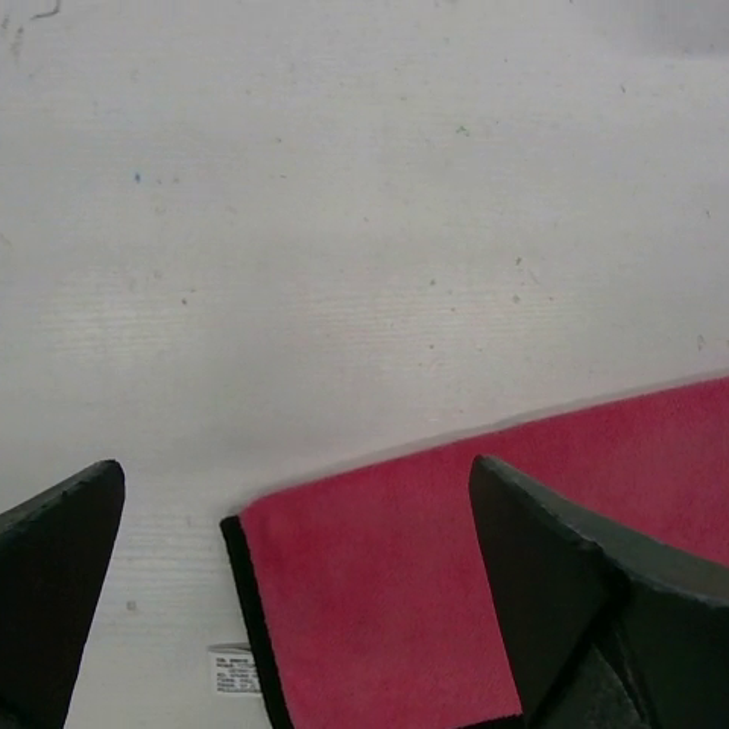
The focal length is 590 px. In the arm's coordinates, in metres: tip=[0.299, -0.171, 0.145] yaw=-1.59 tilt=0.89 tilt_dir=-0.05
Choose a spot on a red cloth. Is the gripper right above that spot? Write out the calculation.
Red cloth: at (375, 599)
Spot straight below the gripper: (299, 435)
Offset right in the image ≈ 0.035 m
Offset up in the image ≈ -0.074 m
Image right, in the arm's axes = (cos(yaw), sin(yaw)) = (cos(-1.59), sin(-1.59)) = (-0.019, -1.000)
Image up, in the arm's axes = (-sin(yaw), cos(yaw)) = (1.000, -0.019)
Move = offset right × image right + offset up × image up = 0.035 × (-0.019, -1.000) + (-0.074) × (1.000, -0.019) = (-0.075, -0.034) m
Goal = tip + move = (0.299, -0.171) + (-0.075, -0.034) = (0.224, -0.205) m
Distance to move = √((-0.075)² + (-0.034)²) = 0.082 m
Lined up (within 0.02 m)? 0.082 ≥ 0.02, so no
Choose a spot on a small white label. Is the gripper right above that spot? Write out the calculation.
Small white label: at (234, 669)
Spot straight below the gripper: (299, 435)
Offset right in the image ≈ -0.030 m
Offset up in the image ≈ -0.110 m
Image right, in the arm's axes = (cos(yaw), sin(yaw)) = (cos(-1.59), sin(-1.59)) = (-0.019, -1.000)
Image up, in the arm's axes = (-sin(yaw), cos(yaw)) = (1.000, -0.019)
Move = offset right × image right + offset up × image up = -0.030 × (-0.019, -1.000) + (-0.110) × (1.000, -0.019) = (-0.109, 0.032) m
Goal = tip + move = (0.299, -0.171) + (-0.109, 0.032) = (0.190, -0.139) m
Distance to move = √((-0.109)² + 0.032²) = 0.114 m
Lined up (within 0.02 m)? 0.114 ≥ 0.02, so no
